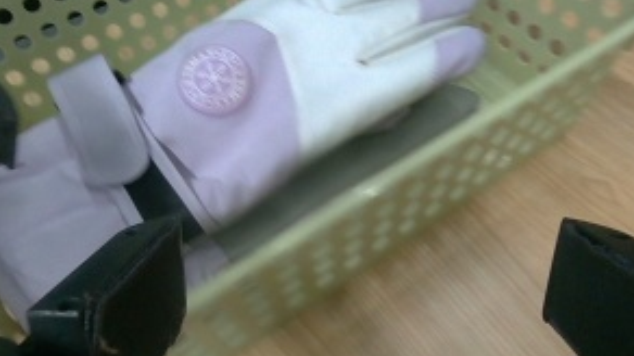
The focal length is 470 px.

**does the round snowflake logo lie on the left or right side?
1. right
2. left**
2

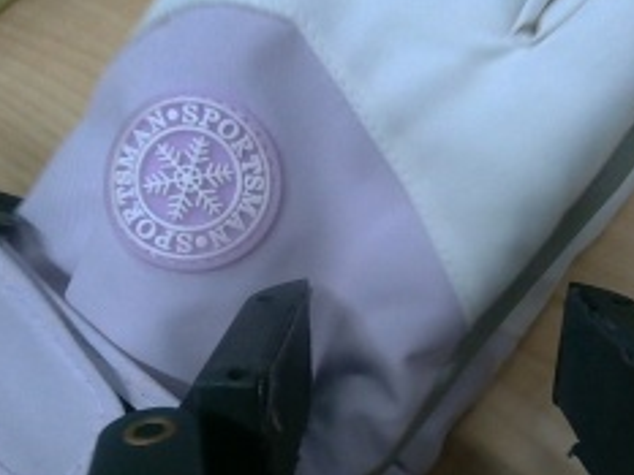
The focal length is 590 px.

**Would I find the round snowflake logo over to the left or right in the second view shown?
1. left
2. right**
1

